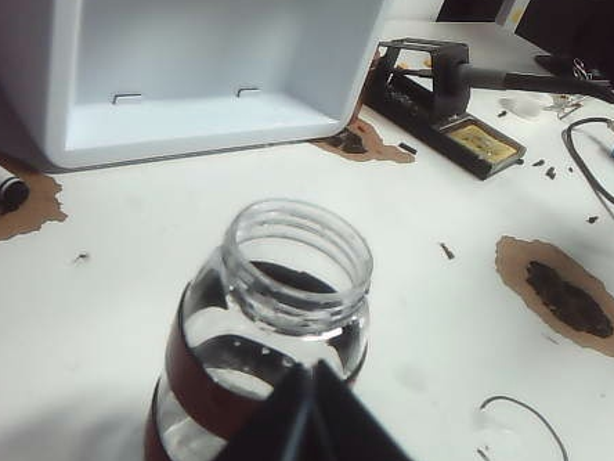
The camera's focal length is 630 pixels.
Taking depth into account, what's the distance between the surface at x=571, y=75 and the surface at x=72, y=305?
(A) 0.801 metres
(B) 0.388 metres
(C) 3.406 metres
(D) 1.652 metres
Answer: (A)
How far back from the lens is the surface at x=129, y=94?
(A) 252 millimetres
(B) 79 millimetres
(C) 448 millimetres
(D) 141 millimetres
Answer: (C)
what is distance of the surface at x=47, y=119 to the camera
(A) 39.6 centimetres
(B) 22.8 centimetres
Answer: (A)
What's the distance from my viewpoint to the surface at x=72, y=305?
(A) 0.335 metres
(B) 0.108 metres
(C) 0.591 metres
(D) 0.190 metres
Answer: (A)
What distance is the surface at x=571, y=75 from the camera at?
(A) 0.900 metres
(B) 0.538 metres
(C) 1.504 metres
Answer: (A)
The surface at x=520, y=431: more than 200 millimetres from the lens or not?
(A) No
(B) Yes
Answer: (B)
